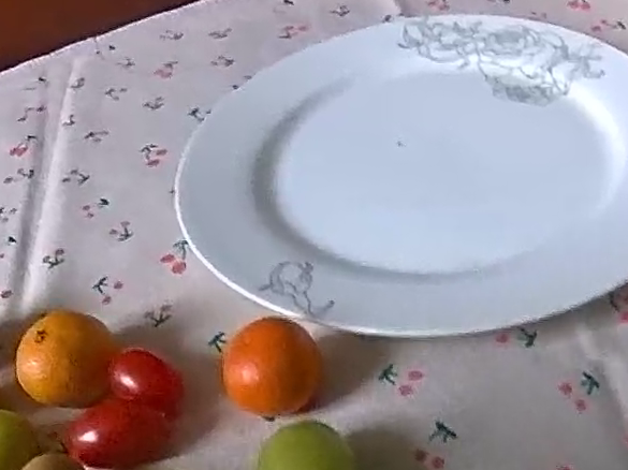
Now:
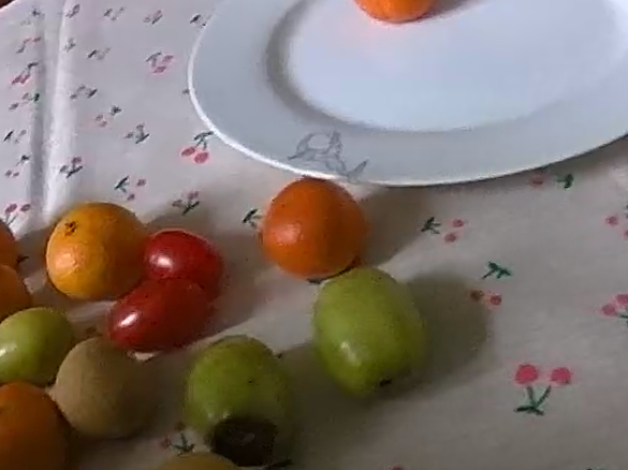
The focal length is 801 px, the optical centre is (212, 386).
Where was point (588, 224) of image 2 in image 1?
[543, 389]
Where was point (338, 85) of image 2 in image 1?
[322, 206]
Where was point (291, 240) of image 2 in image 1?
[247, 381]
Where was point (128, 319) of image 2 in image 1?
[86, 435]
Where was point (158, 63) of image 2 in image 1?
[151, 156]
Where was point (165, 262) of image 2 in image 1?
[129, 381]
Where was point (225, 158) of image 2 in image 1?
[201, 273]
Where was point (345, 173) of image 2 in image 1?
[310, 312]
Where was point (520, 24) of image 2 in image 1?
[509, 159]
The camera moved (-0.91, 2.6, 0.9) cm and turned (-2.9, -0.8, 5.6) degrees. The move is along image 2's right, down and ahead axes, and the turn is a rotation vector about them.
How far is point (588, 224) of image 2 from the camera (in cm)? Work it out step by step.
Same point in image 1: (543, 389)
Lens distortion: too large to triangulate
Depth ~ 20.2 cm
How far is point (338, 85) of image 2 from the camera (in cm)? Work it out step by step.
Same point in image 1: (322, 206)
Lens distortion: too large to triangulate
Depth ~ 27.5 cm
